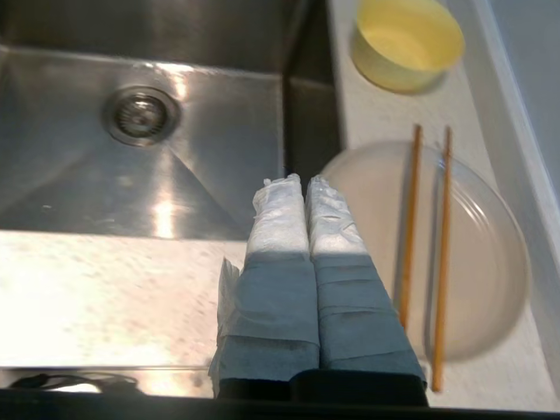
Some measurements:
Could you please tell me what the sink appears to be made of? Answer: The sink appears to be made of stainless steel.
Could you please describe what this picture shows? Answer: A gripper with tape-wrapped fingers is held over a light countertop beside a metal sink, with a yellow bowl and a pale plate with two chopsticks across it on the right.
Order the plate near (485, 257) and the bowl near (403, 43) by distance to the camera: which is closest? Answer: the plate
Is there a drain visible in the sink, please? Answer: Yes, there is.
